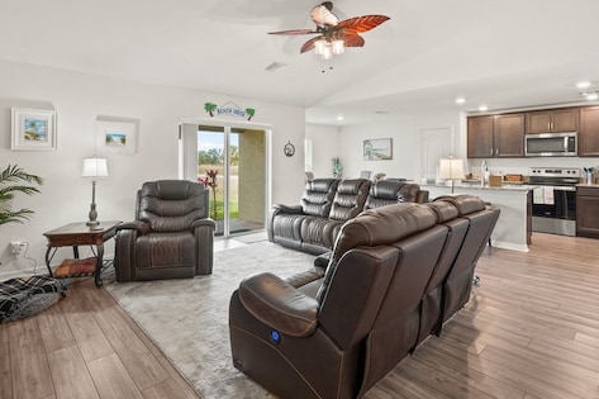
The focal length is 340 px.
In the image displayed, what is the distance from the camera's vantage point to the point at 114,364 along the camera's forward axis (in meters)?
2.19

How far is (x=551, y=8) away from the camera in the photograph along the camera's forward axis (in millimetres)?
3621

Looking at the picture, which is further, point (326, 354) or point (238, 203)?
point (238, 203)

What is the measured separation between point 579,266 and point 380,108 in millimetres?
4037

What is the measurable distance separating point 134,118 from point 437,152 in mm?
6158

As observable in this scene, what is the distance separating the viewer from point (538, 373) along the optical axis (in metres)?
2.23

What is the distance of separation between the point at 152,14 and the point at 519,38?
4.21 m

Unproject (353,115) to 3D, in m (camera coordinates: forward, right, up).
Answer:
(7.95, 1.27, 2.00)

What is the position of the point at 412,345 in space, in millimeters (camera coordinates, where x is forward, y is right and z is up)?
(2265, 705, -910)

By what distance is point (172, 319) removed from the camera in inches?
109

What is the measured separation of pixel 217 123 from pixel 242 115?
52 cm

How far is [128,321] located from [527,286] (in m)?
3.80

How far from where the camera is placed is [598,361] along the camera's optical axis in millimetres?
2368

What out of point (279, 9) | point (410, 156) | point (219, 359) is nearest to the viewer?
point (219, 359)

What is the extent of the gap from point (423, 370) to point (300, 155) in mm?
5044

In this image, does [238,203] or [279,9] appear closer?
[279,9]

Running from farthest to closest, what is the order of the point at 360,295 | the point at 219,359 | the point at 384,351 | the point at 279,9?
1. the point at 279,9
2. the point at 219,359
3. the point at 384,351
4. the point at 360,295

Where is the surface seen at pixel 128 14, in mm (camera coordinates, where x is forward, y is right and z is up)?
(3128, -1691, 1827)

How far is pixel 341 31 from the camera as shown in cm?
301

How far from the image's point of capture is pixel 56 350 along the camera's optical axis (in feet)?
7.58

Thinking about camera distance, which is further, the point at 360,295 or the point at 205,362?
the point at 205,362

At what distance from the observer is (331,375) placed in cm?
165

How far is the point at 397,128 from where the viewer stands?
8.84 metres
